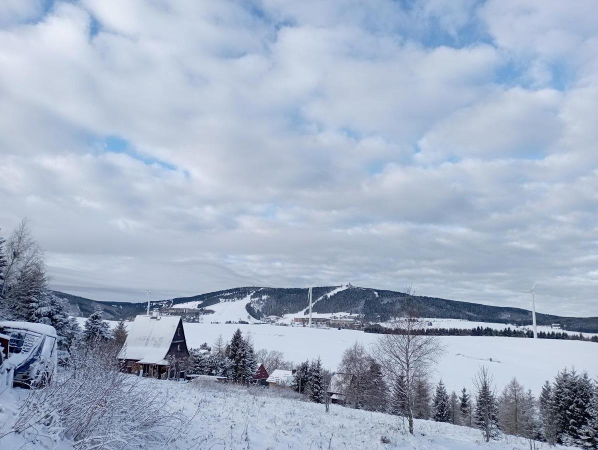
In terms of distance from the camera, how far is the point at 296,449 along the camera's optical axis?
456 inches

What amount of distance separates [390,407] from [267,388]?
61.8 feet

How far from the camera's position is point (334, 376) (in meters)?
62.6

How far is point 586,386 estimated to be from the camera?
1596 inches

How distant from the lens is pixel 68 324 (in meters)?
30.9

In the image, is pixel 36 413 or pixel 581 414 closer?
pixel 36 413

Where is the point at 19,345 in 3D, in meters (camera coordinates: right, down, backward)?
(-7.33, 3.15, -9.45)

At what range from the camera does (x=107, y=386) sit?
24.8 feet

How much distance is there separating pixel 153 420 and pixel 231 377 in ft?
152

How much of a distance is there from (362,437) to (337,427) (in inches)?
47.0

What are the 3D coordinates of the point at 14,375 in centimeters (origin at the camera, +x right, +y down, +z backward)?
(-688, 364, -873)

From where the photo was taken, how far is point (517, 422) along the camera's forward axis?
4866 centimetres

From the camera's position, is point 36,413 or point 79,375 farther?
point 79,375

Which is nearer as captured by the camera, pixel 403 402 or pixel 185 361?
pixel 403 402

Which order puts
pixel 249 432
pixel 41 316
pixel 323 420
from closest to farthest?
pixel 249 432 → pixel 323 420 → pixel 41 316

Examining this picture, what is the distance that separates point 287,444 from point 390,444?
7.30 meters

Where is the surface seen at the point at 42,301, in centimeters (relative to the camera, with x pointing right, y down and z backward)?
(-2086, 621, -2938)

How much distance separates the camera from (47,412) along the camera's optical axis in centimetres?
591

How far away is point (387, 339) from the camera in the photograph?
23688 mm

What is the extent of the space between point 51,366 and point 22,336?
2.52 m

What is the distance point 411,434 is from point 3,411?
2003 cm

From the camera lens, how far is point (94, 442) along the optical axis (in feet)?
21.9

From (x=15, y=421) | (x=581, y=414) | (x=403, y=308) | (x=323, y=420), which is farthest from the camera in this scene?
(x=581, y=414)
